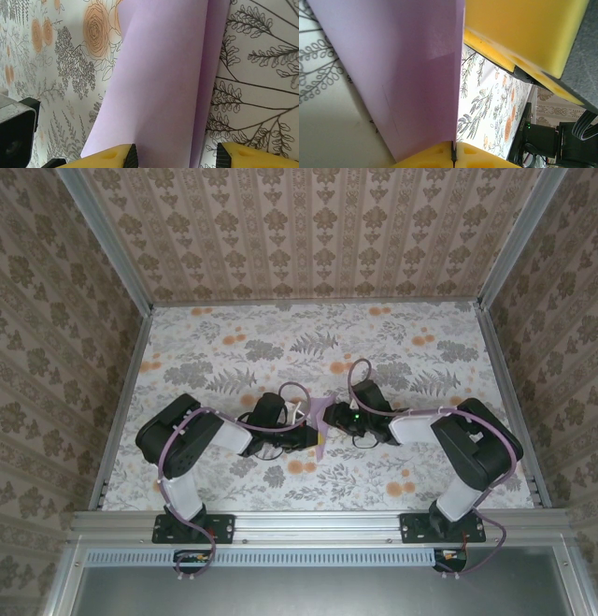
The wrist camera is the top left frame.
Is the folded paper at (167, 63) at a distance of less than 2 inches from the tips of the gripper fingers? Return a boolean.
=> True
